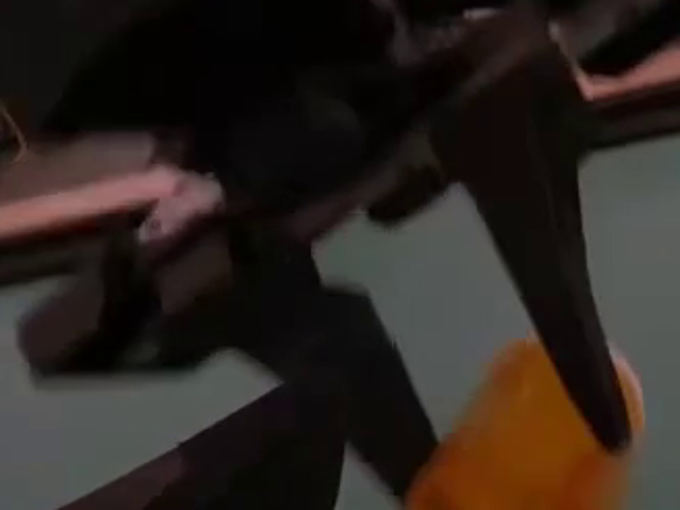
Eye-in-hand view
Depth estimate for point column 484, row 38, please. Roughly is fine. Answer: Somewhere near 14cm.
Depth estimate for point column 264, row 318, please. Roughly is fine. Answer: Somewhere near 16cm.
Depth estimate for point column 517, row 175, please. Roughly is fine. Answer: Somewhere near 13cm.
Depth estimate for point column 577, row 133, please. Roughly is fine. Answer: Somewhere near 16cm.
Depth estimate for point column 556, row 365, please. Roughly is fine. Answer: Somewhere near 13cm.
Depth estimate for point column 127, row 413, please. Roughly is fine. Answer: Somewhere near 35cm.
